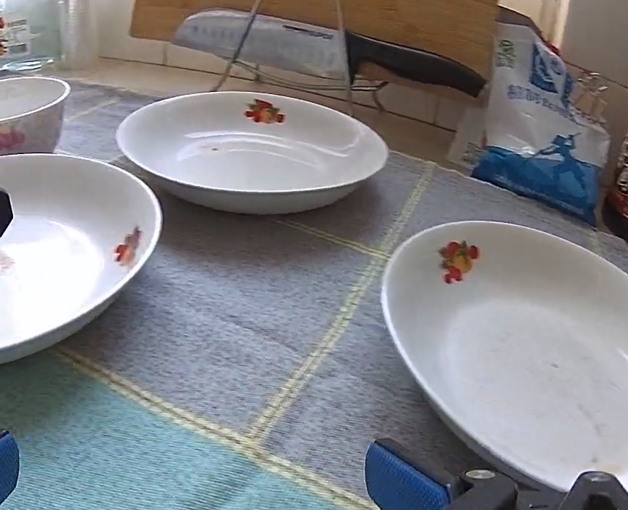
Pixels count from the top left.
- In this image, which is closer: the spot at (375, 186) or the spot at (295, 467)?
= spot at (295, 467)
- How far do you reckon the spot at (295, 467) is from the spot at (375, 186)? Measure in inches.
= 9.7
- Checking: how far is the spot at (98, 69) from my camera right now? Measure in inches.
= 23.3
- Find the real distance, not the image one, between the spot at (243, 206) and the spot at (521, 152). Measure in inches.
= 9.6
